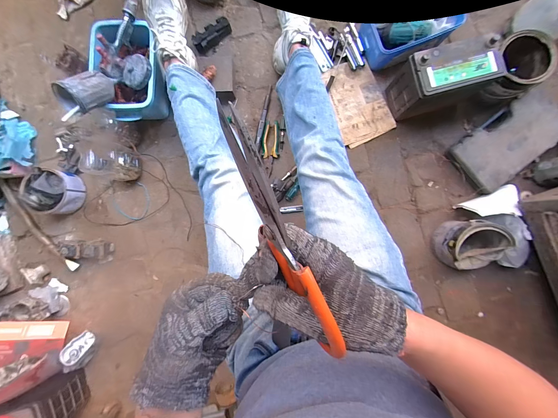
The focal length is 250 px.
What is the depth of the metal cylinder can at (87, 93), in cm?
71.5
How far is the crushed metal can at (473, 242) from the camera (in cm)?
72.0
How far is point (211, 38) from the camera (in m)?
0.813
